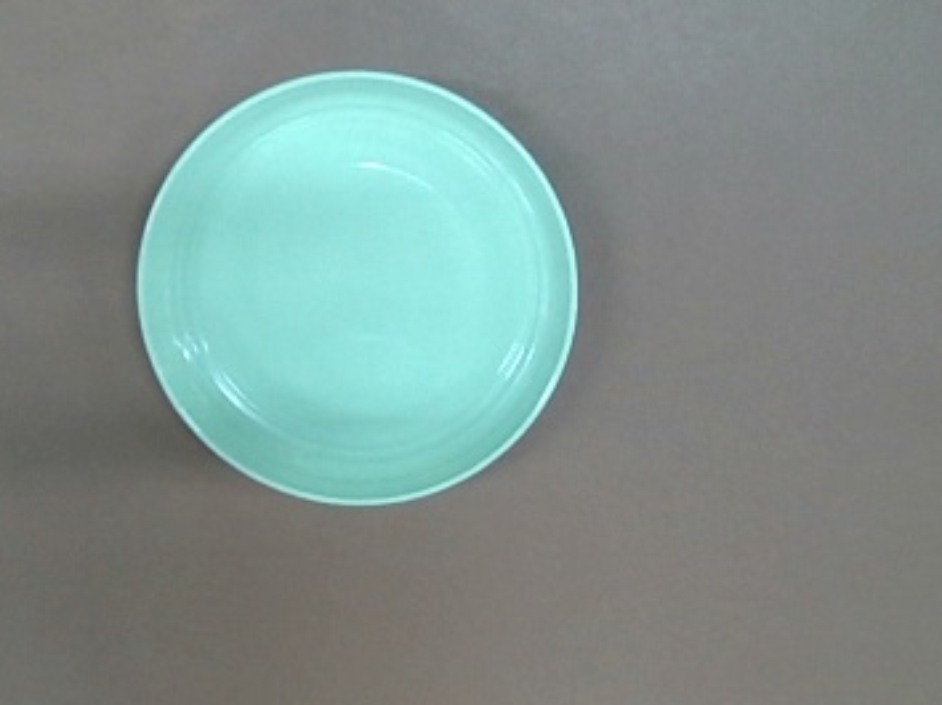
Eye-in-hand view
**I'm about to grab the green plate seen at (360,254). How wide is it in centimeters?**
About 19.8 cm

